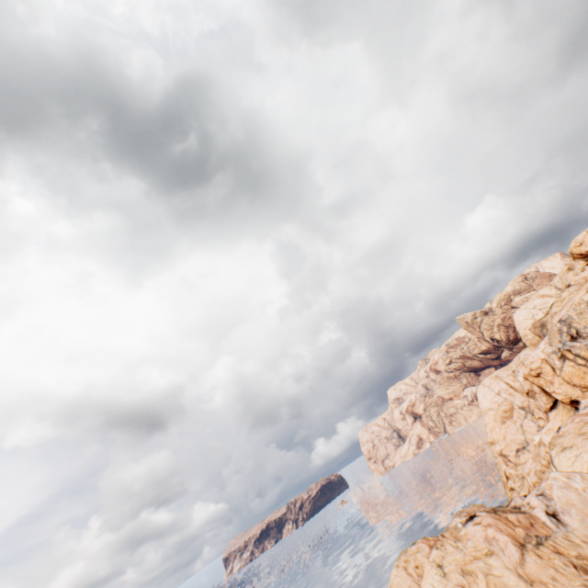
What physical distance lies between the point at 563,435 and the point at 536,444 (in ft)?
111

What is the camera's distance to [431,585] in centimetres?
1950

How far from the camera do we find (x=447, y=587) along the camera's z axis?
18312 millimetres

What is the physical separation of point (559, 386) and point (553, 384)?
1274 mm

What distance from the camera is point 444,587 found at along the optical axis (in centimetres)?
1853

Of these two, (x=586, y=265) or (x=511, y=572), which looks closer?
(x=511, y=572)

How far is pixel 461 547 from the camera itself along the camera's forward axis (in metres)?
20.2

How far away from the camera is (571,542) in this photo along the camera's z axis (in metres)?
18.6

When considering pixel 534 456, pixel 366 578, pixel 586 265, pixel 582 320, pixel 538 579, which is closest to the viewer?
pixel 538 579

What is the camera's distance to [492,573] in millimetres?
17953

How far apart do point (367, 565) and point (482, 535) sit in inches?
2922

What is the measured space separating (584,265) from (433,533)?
6680cm

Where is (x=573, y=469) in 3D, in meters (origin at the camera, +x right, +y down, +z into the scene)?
(24.04, 15.04, 25.27)

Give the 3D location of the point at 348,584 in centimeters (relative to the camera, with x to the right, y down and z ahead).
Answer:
(1312, 6979, 7056)

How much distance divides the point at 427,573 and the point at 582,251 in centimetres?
6922

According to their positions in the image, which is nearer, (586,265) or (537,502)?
(537,502)

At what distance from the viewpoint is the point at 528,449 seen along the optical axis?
205 ft

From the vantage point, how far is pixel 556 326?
155 ft

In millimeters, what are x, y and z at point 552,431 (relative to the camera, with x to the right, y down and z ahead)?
(42967, 22819, 48844)

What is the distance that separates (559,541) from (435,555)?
7.71 metres

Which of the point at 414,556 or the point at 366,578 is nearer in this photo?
the point at 414,556

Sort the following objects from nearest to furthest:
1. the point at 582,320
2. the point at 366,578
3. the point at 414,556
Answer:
the point at 414,556 < the point at 582,320 < the point at 366,578

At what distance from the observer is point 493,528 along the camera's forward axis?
20141 millimetres
